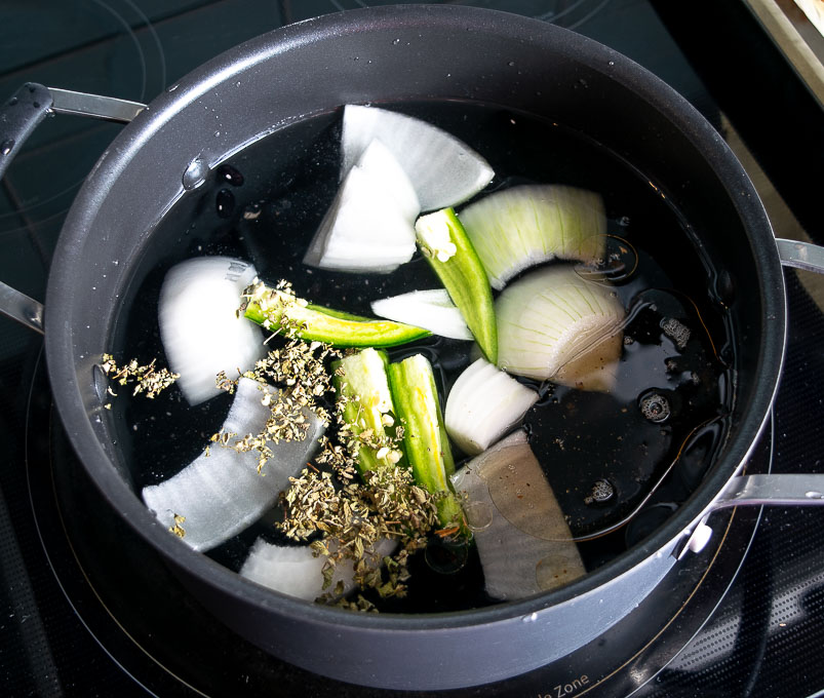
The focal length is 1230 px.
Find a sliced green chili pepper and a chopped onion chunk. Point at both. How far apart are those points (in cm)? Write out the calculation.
Sliced green chili pepper: pixel (322, 320), depth ~ 41.9 cm
Chopped onion chunk: pixel (231, 474), depth ~ 40.1 cm
Offset across the image ~ 5.8 cm
Depth offset = 41.9 - 40.1 = 1.8 cm
Straight-line distance = sqrt(offset across the image**2 + depth offset**2) = sqrt(5.8**2 + 1.8**2) = 6.1 cm
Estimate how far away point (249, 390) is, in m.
0.413
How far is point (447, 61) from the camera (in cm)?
44.9
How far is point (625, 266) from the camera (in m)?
0.436
